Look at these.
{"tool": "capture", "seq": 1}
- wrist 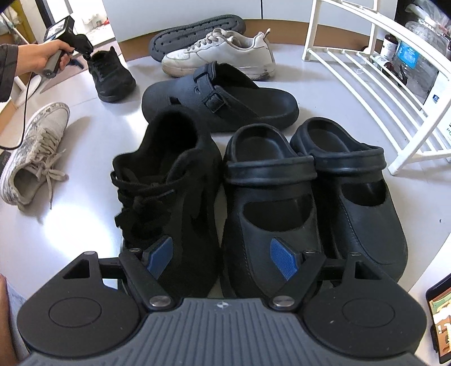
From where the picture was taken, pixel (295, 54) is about 50.0 cm away.
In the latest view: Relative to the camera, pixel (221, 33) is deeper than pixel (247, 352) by 34.5 cm.
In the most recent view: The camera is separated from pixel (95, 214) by 30.0 cm.
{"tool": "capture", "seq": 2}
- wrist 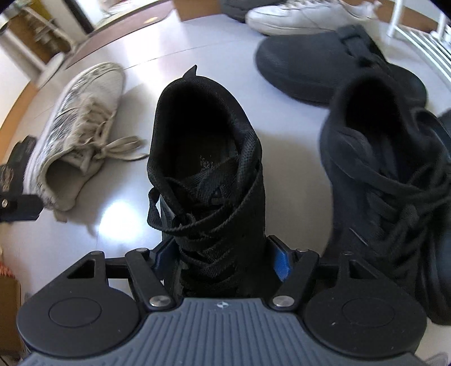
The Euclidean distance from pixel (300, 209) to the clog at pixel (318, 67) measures 17.8 cm.
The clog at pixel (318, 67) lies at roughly 21.0 cm from the camera.
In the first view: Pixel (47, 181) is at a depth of 35.4 cm.
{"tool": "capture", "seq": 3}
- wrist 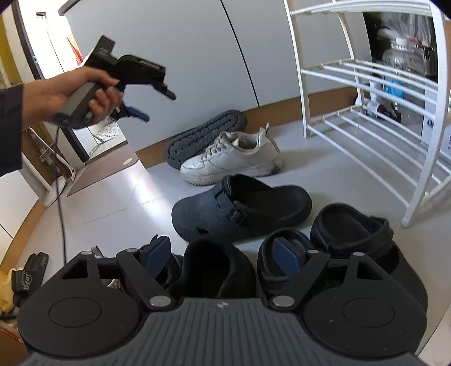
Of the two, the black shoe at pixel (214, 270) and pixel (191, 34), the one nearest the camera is the black shoe at pixel (214, 270).
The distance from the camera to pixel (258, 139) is 47.5 cm.
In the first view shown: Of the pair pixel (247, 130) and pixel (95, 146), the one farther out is pixel (95, 146).
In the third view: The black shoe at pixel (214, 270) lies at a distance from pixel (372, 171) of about 36.5 cm.
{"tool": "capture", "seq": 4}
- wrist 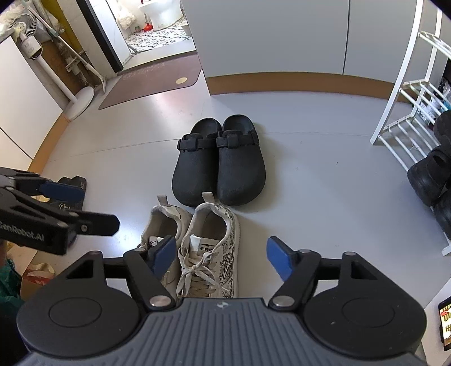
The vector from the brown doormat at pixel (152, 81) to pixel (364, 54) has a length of 96.0 cm.
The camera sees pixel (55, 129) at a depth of 87.8 cm.
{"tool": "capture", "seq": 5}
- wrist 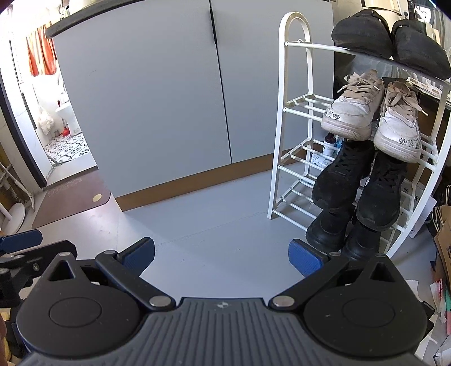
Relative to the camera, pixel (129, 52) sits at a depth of 46.2 cm.
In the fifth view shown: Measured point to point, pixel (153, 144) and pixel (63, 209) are 70.5 cm apart.
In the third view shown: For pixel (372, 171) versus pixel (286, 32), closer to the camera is pixel (372, 171).
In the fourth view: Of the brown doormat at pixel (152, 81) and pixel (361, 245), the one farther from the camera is the brown doormat at pixel (152, 81).
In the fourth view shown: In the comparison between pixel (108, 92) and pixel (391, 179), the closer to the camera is pixel (391, 179).
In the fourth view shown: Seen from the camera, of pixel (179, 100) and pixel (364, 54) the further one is pixel (179, 100).
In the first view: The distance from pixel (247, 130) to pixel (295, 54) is 43.2 cm.
